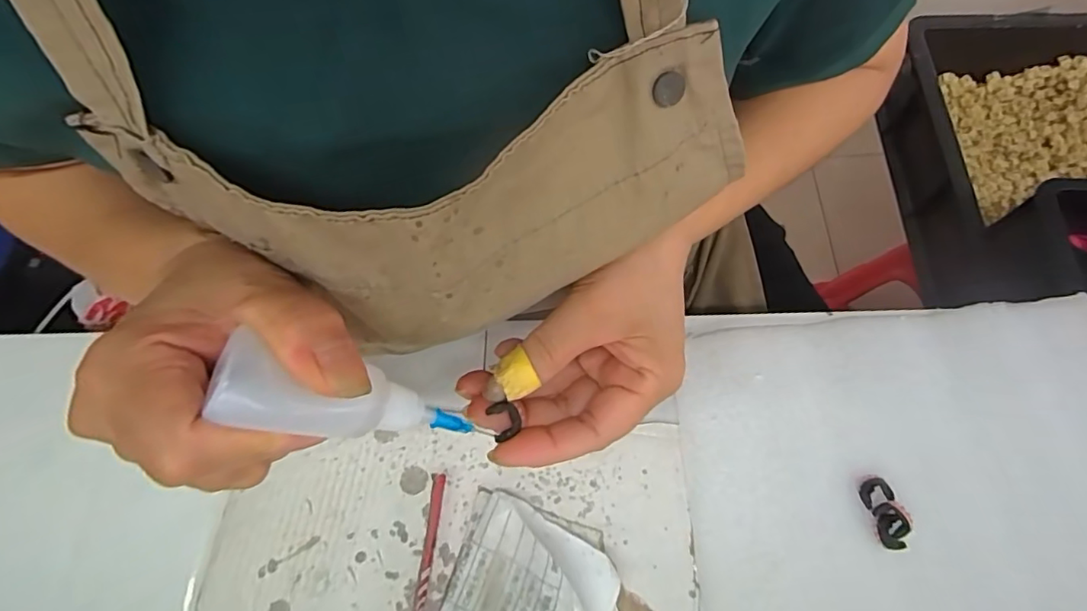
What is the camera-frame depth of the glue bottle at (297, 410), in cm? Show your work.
Opposite edges: (216, 361), (479, 367)
Real size across the line of sight ~ 9.2 cm
Size in pixels = sqrt((479 - 216)**2 + (367 - 361)**2) = 263 px
Focal length ~ 540 px
Distance from the camera = focal length * real size / size in pixels = 540 * 9.2 / 263 = 18.9 cm
